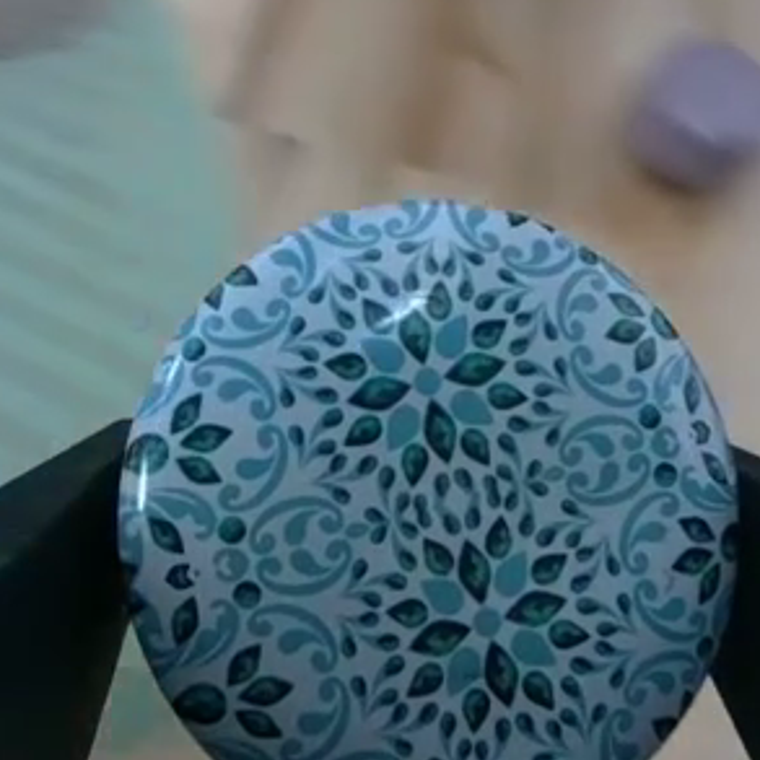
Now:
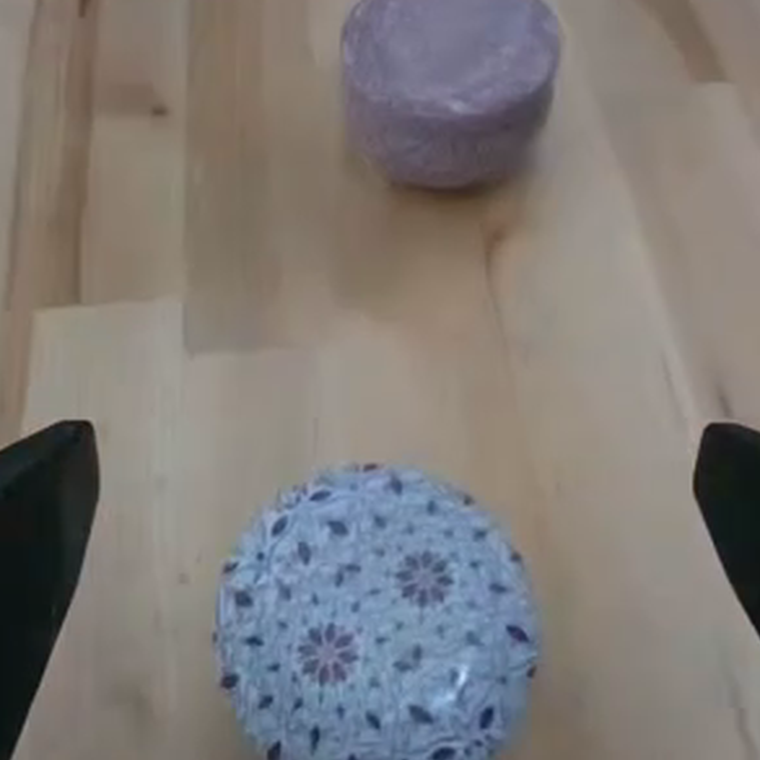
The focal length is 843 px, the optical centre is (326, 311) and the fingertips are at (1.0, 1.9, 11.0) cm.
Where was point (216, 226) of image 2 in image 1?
[521, 154]
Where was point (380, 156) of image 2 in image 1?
[638, 146]
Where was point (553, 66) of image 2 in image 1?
out of view
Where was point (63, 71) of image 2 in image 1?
[434, 12]
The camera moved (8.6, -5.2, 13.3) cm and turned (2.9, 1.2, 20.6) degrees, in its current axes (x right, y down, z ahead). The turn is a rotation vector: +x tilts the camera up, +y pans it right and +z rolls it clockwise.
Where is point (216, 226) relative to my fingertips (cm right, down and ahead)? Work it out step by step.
Same point in image 1: (521, 154)
Lens distortion: small
With the camera's turn undone = (521, 154) rotated by (-2.9, -1.2, -20.6) degrees = (442, 143)
Shift in x = 442 - 216 = 226 px
Pixels from centre = 442 - 326 = 116 px
Depth = (focal length * move right - pixels from centre * move ahead) / shift = (843 * 8.6 - 116 * 13.3) / 226 = (7249.8 - 1542.8) / 226 = 5707 / 226 = 25.3 cm
Right of the camera = (x - centre x) * depth / focal length = (216 - 326) * 25.3 / 843 = -3.3 cm
Down from the camera = (y - centre y) * depth / focal length = (226 - 311) * 25.3 / 843 = -2.6 cm
From the fingertips = (right, down, depth) - fingertips = (-3.3, -2.6, 25.3) - (1.0, 1.9, 11.0) = (-4.3, -4.5, 14.3) cm
Would closing now pinch that exact spot? no
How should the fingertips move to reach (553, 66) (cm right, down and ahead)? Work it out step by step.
Same point in image 1: out of view, so can't triangulate
Depth by eye: about 22.7 cm
Right of the camera = (x - centre x) * depth / focal length = (553 - 326) * 22.7 / 843 = 6.1 cm
Down from the camera = (y - centre y) * depth / focal length = (66 - 311) * 22.7 / 843 = -6.6 cm
From the fingertips = (right, down, depth) - fingertips = (6.1, -6.6, 22.7) - (1.0, 1.9, 11.0) = (5.1, -8.5, 11.7) cm
Would closing now pinch that exact spot? no
